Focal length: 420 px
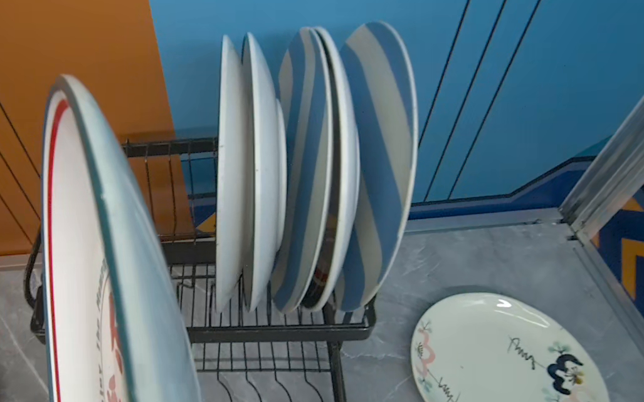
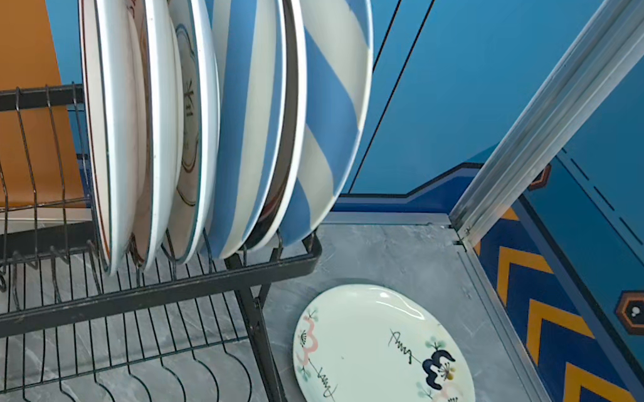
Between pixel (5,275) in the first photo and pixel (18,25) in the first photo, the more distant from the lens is pixel (5,275) in the first photo.
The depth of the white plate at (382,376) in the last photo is 50.6 cm.
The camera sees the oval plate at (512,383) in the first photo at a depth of 56.4 cm.
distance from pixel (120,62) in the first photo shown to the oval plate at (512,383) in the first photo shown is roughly 56.9 cm
